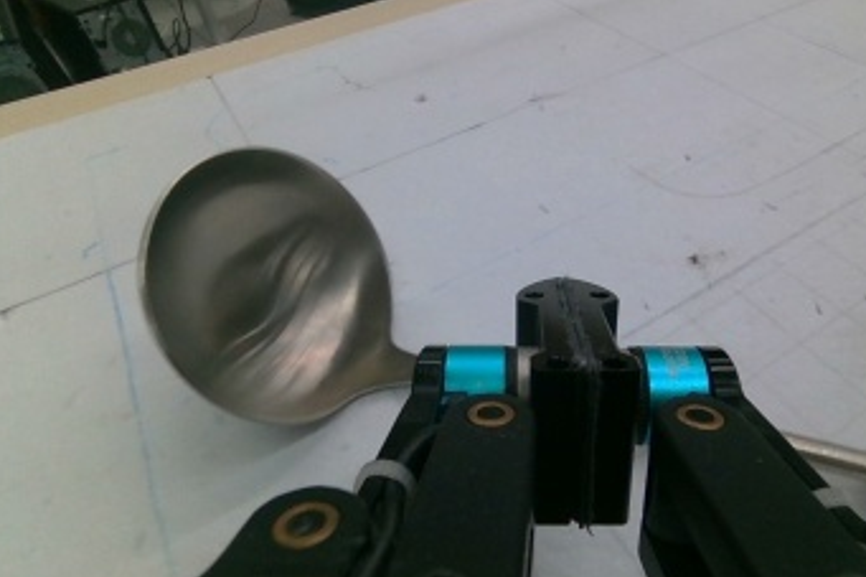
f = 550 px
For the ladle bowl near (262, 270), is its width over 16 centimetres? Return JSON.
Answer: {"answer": false}
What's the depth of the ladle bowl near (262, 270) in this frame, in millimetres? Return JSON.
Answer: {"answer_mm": 140}
